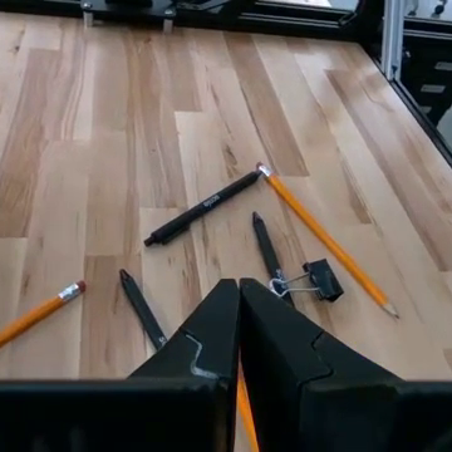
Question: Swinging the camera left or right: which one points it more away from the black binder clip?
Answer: Left.

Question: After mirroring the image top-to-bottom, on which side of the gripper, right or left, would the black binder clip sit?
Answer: Right.

